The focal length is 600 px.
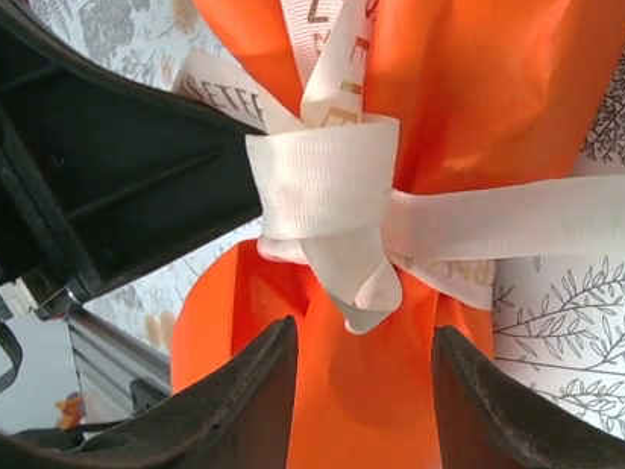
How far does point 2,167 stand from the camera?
169 millimetres

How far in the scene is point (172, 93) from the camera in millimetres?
186

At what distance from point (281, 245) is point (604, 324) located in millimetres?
107

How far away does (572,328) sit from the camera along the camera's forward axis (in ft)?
0.624

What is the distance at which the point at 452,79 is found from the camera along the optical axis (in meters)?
0.147

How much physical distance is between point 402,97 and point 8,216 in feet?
0.373

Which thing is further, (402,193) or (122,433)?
(402,193)

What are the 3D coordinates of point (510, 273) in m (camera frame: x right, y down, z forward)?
(0.071, 0.014, 0.207)

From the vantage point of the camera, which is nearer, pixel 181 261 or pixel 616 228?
pixel 616 228

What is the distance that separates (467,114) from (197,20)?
0.816 feet

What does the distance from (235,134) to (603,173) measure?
11.3 cm

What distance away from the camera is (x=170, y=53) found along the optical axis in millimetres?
390

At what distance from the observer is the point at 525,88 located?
0.141m

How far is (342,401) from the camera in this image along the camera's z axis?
0.164 meters

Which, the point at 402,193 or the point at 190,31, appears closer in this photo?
the point at 402,193

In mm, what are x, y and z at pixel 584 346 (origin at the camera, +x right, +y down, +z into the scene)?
(90, 37, 188)

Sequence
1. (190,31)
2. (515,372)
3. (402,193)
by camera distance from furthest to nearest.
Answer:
(190,31) > (515,372) > (402,193)

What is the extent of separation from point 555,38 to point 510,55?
11mm

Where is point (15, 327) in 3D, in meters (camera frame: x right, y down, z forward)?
(-0.336, 0.106, 0.707)

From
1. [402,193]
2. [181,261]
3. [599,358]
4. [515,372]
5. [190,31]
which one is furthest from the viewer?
[181,261]

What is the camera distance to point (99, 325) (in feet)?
2.077

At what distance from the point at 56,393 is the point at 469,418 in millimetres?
745

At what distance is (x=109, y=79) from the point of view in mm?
178
